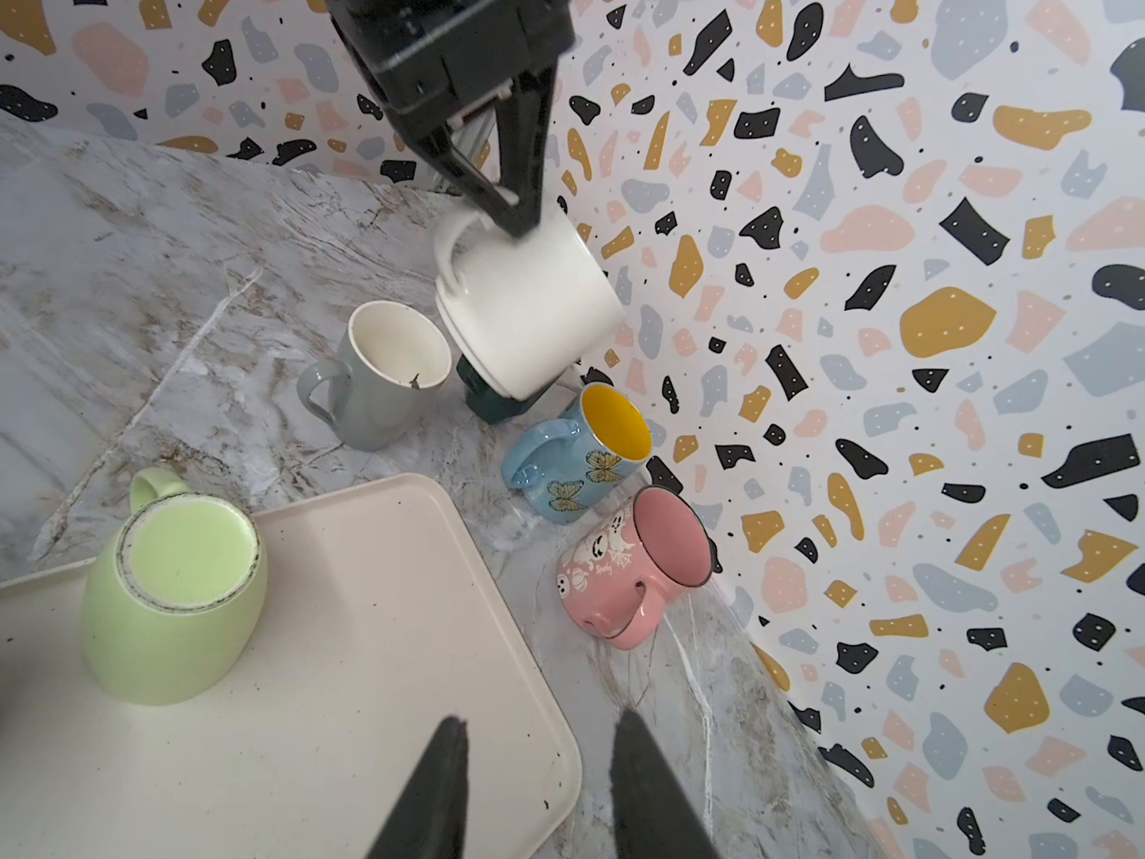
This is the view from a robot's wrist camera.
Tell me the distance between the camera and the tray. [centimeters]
28.3 centimetres

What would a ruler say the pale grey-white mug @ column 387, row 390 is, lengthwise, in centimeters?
11.2 centimetres

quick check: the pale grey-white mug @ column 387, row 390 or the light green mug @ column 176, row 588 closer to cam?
The light green mug

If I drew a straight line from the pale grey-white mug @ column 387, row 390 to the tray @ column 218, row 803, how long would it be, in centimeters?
24.5 centimetres

